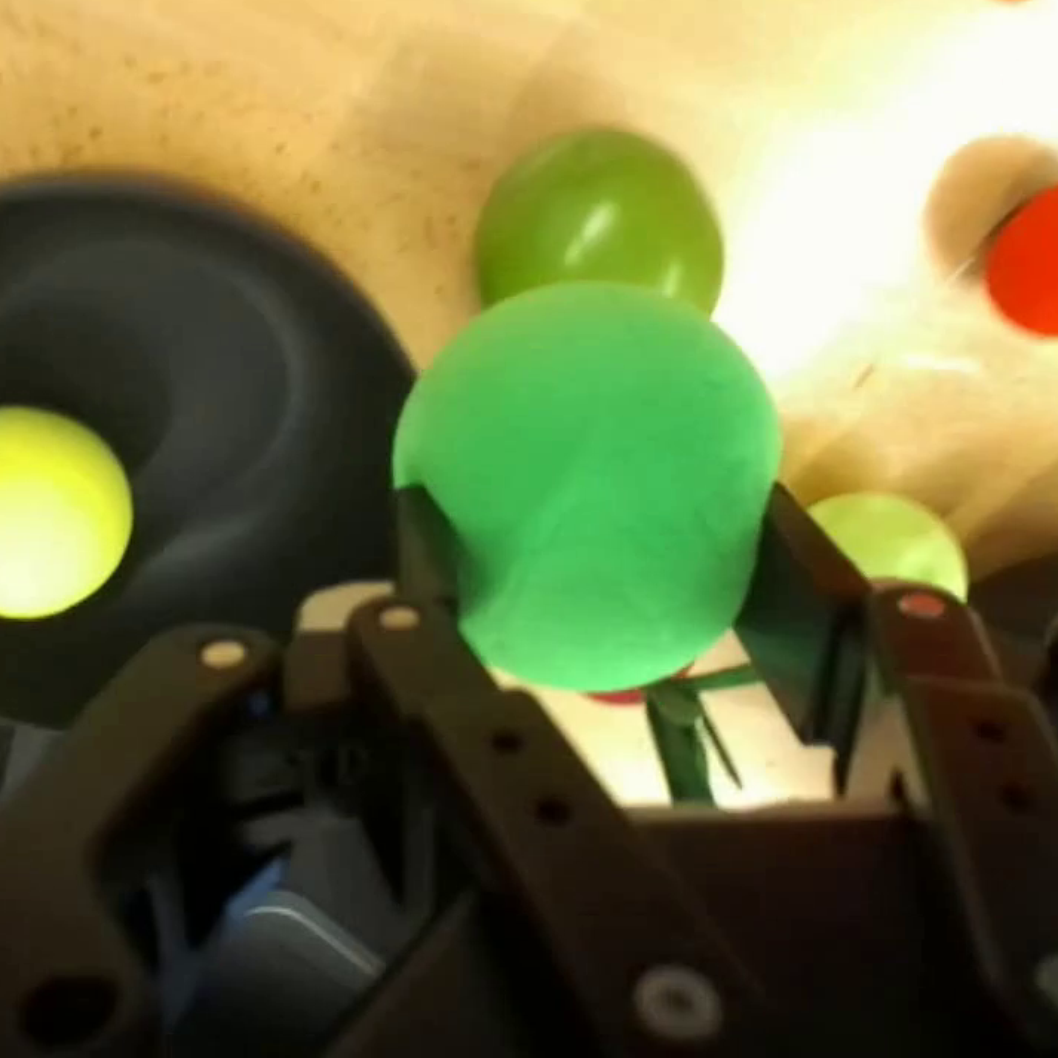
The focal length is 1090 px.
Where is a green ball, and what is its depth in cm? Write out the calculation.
Pixel: (588, 439)
Edges: (520, 296), (683, 667)
Apparent span = sqrt((683 - 520)^2 + (667 - 296)^2) = 405 px
Physical span ≈ 6.0 cm
Depth = focal length * physical span / apparent span = 1090 * 6.0 / 405 = 16.1 cm
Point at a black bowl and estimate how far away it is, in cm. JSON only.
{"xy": [86, 296], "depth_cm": 30.4}
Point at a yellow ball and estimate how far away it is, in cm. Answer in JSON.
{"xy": [21, 484], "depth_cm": 28.0}
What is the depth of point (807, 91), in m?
0.294
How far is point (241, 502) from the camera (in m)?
0.346
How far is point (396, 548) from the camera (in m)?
0.151
